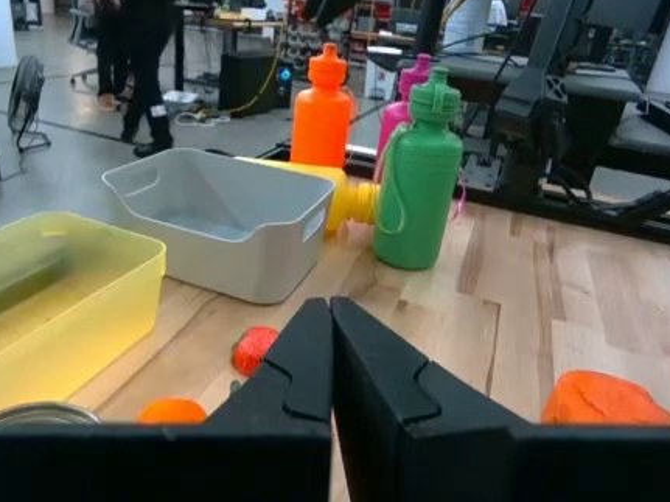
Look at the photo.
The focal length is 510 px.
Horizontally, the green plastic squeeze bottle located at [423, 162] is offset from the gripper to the right.
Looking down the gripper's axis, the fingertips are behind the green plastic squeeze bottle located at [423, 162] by 14.4 inches.
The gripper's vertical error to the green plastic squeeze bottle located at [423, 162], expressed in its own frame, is 1.8 inches down.
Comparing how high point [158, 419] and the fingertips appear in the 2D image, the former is lower.
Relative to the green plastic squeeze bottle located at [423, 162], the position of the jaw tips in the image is lower.
